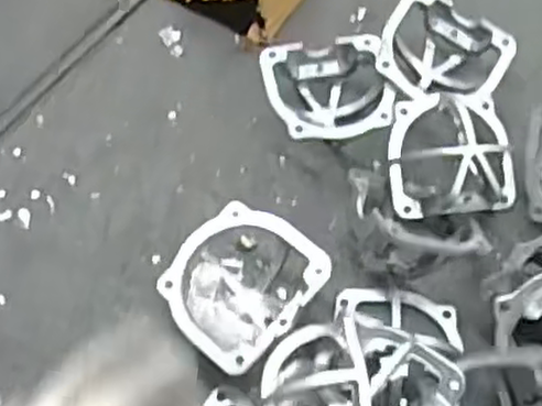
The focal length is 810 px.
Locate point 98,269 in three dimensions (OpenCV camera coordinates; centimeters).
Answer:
(-10.9, 4.2, 52.8)

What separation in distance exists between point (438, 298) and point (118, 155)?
0.785 ft

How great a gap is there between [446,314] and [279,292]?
0.341 feet

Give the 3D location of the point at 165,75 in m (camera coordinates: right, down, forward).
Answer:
(-0.076, -0.093, 0.593)

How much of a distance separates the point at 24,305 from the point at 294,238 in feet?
0.589

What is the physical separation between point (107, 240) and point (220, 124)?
111 mm

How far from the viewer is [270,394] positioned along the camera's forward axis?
426 millimetres

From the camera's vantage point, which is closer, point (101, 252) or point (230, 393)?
point (230, 393)

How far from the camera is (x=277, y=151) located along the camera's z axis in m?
0.556

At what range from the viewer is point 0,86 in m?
0.598

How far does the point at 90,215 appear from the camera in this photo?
54.8 centimetres

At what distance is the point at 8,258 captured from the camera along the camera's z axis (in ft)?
1.780

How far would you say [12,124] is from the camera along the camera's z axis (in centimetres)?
58.3

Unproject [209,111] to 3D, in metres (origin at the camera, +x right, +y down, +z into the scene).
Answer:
(-0.043, -0.065, 0.576)

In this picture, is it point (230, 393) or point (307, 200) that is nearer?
point (230, 393)

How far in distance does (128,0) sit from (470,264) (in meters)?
0.329

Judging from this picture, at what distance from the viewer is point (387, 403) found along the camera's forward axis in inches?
17.59

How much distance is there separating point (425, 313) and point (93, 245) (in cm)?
21.8

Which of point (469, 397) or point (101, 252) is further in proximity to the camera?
point (101, 252)

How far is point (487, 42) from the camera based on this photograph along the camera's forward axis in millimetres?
542

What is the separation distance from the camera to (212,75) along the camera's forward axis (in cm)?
59.0
